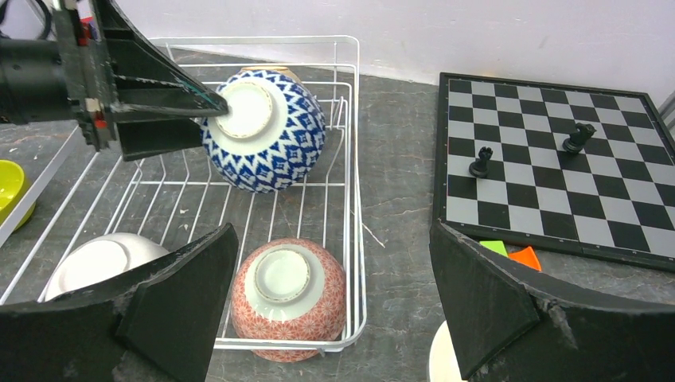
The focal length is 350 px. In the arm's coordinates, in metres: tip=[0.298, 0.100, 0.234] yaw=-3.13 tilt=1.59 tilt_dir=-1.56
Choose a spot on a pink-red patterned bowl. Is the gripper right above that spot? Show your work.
Pink-red patterned bowl: at (289, 280)
Where the gripper would land: (339, 364)
Offset right in the image ≈ -0.040 m
Offset up in the image ≈ 0.045 m
Image right, in the arm's axes = (cos(yaw), sin(yaw)) = (cos(-3.13), sin(-3.13)) = (-1.000, -0.012)
Image up, in the arm's axes = (-sin(yaw), cos(yaw)) = (0.012, -1.000)
Move = offset right × image right + offset up × image up = -0.040 × (-1.000, -0.012) + 0.045 × (0.012, -1.000) = (0.041, -0.045) m
New position = tip + move = (0.298, 0.100) + (0.041, -0.045) = (0.339, 0.055) m
Length of the move = √(0.041² + (-0.045)²) = 0.061 m
Lined up (within 0.02 m)? 0.061 ≥ 0.02, so no
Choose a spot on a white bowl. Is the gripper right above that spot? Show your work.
White bowl: at (118, 251)
Where the gripper would land: (339, 364)
Offset right in the image ≈ -0.198 m
Offset up in the image ≈ 0.074 m
Image right, in the arm's axes = (cos(yaw), sin(yaw)) = (cos(-3.13), sin(-3.13)) = (-1.000, -0.012)
Image up, in the arm's axes = (-sin(yaw), cos(yaw)) = (0.012, -1.000)
Move = offset right × image right + offset up × image up = -0.198 × (-1.000, -0.012) + 0.074 × (0.012, -1.000) = (0.199, -0.072) m
New position = tip + move = (0.298, 0.100) + (0.199, -0.072) = (0.497, 0.028) m
Length of the move = √(0.199² + (-0.072)²) = 0.212 m
Lined up (within 0.02 m)? 0.212 ≥ 0.02, so no
